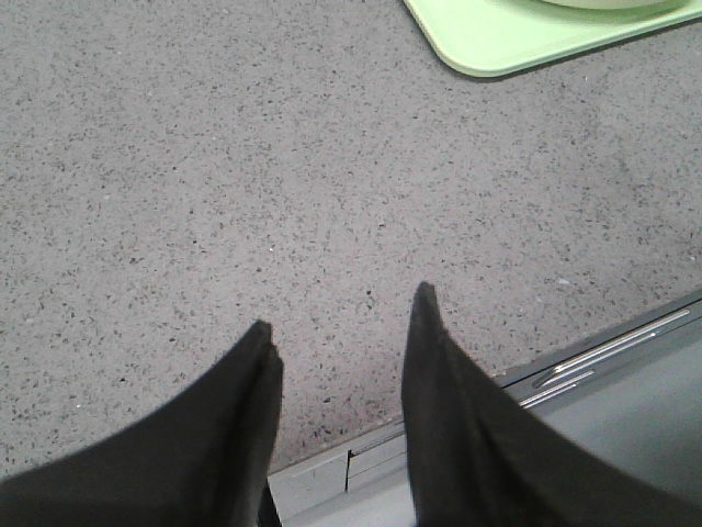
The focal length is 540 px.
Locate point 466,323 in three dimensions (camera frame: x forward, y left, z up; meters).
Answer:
(0.275, -0.059, -0.043)

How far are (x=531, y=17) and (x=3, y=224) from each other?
1.179ft

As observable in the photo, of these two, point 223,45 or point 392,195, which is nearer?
point 392,195

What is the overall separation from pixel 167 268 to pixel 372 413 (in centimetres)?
13.2

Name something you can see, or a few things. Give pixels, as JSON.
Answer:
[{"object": "metal rail", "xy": [592, 362]}]

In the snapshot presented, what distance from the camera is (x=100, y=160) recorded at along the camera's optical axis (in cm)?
32.2

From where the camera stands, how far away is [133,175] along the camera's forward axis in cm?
31.7

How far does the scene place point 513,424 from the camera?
0.079 meters

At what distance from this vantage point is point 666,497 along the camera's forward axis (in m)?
0.064

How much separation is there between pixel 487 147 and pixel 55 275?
254 millimetres

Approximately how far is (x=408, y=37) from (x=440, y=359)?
31.6cm

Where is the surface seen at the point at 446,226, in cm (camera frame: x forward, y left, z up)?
(30.2, -5.3, 0.7)

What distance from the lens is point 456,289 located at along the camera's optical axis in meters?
0.284

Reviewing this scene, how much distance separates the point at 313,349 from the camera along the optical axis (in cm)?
26.8

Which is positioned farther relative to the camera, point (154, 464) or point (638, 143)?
point (638, 143)

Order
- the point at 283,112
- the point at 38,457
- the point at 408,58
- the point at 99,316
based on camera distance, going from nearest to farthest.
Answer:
1. the point at 38,457
2. the point at 99,316
3. the point at 283,112
4. the point at 408,58

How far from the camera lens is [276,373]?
4.45 inches

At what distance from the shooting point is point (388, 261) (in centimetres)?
29.1
